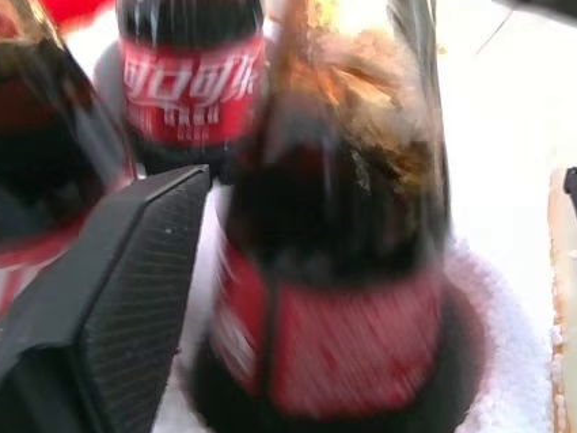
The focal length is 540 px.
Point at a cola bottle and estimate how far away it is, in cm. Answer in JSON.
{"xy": [190, 2], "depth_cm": 17.8}
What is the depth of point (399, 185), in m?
0.099
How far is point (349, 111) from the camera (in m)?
0.093
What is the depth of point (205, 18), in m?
0.182
